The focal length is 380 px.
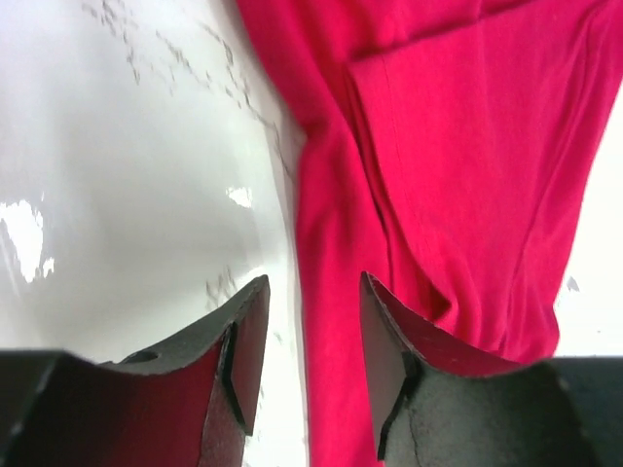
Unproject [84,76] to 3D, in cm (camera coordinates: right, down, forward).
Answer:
(-7.1, -4.8, 11.5)

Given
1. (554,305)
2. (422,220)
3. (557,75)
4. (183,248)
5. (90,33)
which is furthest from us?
(554,305)

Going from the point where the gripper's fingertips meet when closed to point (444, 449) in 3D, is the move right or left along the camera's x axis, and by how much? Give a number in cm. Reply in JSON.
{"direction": "right", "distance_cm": 2.2}

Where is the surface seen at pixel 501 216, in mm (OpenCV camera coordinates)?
(107, -11, 219)

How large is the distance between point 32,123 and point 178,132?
0.042 metres

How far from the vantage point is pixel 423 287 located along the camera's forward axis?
0.653 feet

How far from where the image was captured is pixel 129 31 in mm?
117

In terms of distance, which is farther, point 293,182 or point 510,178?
point 510,178

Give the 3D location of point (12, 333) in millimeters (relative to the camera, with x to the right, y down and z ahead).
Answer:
(-100, 32, 124)

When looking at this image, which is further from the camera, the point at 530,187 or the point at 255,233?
the point at 530,187

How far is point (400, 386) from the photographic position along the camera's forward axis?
0.079 metres

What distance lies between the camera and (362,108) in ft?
0.509

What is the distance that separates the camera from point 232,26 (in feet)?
0.429

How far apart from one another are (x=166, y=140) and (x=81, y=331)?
0.243 feet

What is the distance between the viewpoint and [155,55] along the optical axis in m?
0.122

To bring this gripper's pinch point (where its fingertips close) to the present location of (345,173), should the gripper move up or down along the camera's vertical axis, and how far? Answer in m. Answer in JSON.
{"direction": "up", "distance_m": 0.044}

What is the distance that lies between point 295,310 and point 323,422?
0.068m

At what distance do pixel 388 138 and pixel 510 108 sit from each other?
8.6cm

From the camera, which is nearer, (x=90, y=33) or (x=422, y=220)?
(x=90, y=33)

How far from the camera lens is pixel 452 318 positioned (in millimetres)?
205

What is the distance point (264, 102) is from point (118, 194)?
0.061 metres

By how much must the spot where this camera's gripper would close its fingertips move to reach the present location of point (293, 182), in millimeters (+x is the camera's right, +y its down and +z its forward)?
(-8, -40, 9)

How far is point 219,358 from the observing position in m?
0.077

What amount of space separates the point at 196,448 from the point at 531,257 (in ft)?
0.790

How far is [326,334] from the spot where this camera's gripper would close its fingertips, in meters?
0.044

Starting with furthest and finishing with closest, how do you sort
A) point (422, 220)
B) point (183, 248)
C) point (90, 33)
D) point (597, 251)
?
point (597, 251) → point (422, 220) → point (183, 248) → point (90, 33)

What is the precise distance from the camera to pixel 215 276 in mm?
153
